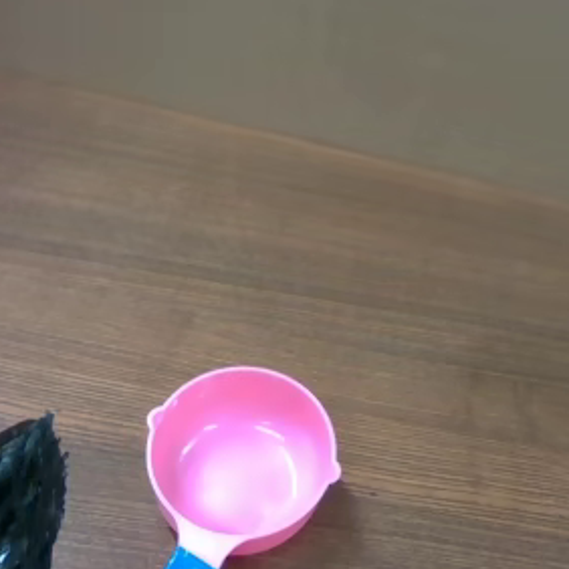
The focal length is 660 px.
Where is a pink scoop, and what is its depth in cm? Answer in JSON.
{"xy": [241, 457], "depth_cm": 28.7}
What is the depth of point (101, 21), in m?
0.575
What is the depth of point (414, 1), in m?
0.560
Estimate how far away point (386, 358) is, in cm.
38.2
